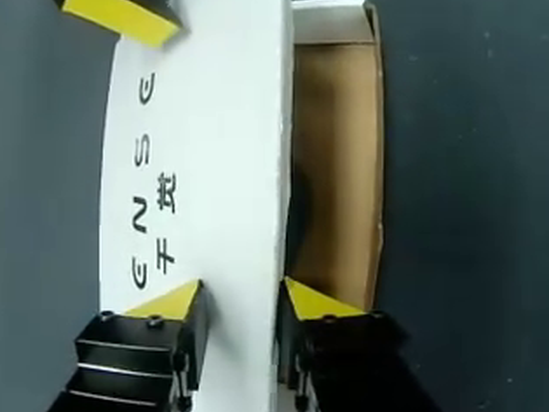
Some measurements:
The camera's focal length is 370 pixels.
<question>Do you think the raised lid seen at (210,161) or the spot at pixel (375,25) is closer to the camera?</question>
<answer>The raised lid seen at (210,161)</answer>
<question>Is the spot at pixel (67,294) in excess of 0.1 m from the lens?</question>
<answer>Yes</answer>
<question>What distance separates the spot at pixel (318,177) from the raised lid seen at (210,161)?</question>
<answer>0.076 m</answer>
<question>From the camera's viewpoint, is the spot at pixel (335,18) closer in than the spot at pixel (304,192)?</question>
<answer>Yes</answer>
<question>The spot at pixel (318,177): less than 0.3 m from camera?</question>
<answer>Yes</answer>
<question>How far away from the viewer does the spot at pixel (535,264) sit?</question>
<answer>0.149 m</answer>
<question>Find the real distance, not the image one, between the spot at pixel (67,294) and the spot at pixel (304,192).</question>
<answer>0.226 m</answer>
